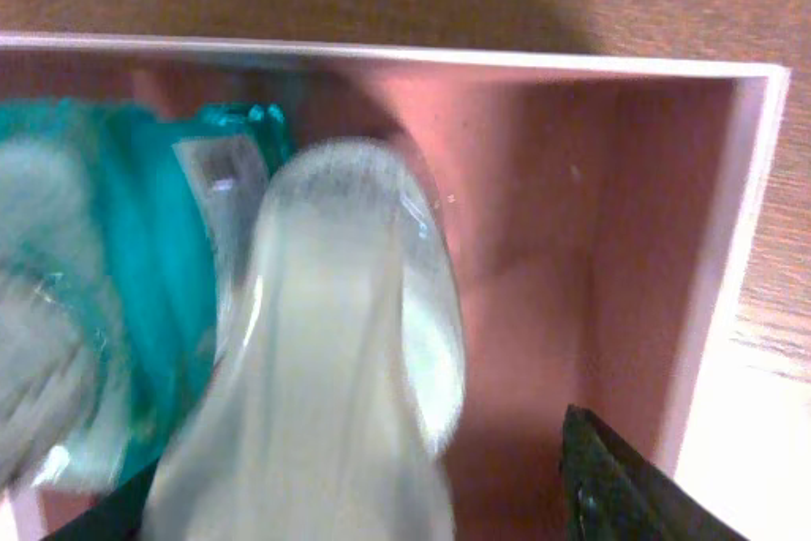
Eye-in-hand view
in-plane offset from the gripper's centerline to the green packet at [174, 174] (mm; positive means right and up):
[-43, +42]
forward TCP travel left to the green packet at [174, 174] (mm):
32
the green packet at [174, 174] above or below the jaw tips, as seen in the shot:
above
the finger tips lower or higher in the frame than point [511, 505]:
higher
